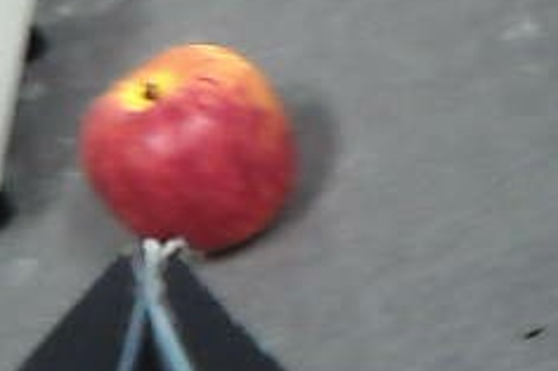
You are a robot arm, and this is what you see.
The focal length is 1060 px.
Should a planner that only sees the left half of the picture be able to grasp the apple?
Yes.
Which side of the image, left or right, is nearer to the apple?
Left.
